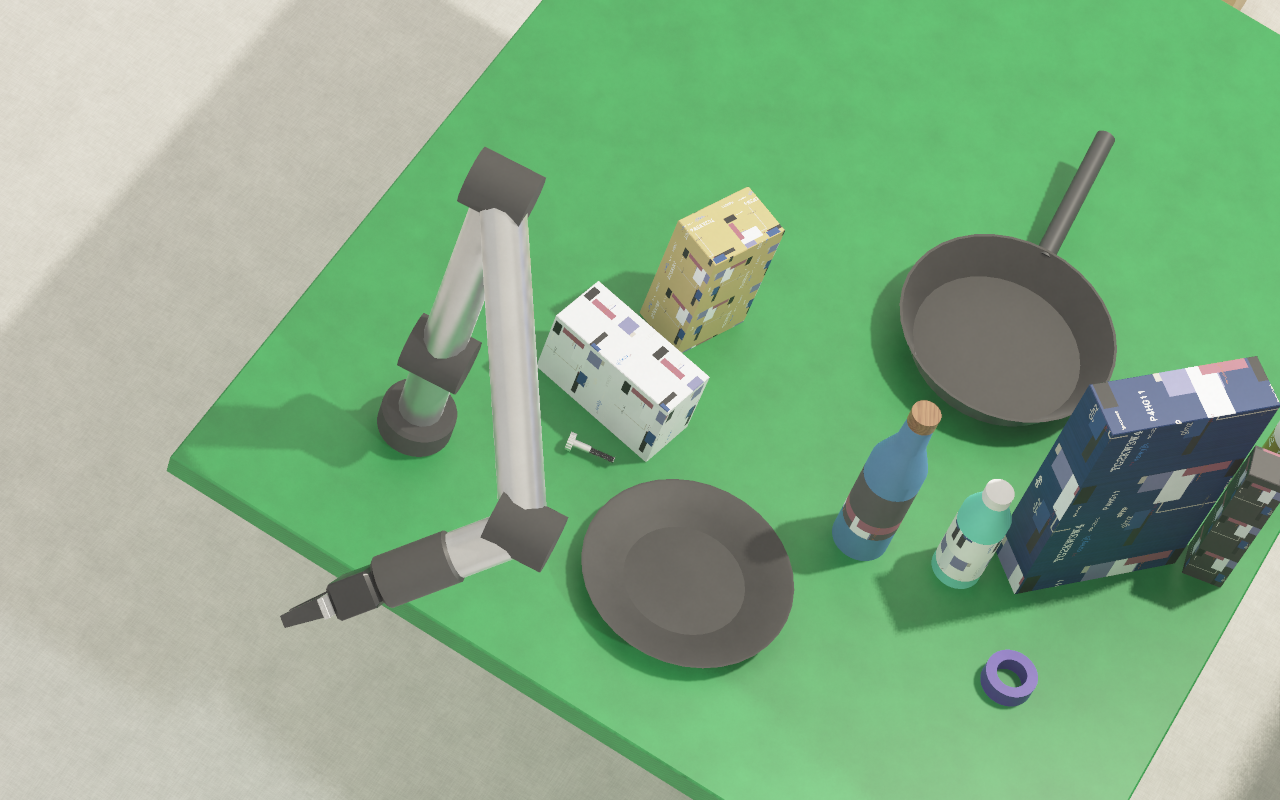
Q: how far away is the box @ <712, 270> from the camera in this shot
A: 403 centimetres or so.
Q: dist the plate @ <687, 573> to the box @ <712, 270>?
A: Estimated: 31 centimetres.
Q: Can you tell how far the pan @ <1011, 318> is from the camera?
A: About 428 centimetres.
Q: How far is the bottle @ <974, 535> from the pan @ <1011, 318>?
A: Just about 37 centimetres.
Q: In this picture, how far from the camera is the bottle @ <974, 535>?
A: The depth is 400 centimetres.
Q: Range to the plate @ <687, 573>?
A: Roughly 401 centimetres from the viewpoint.
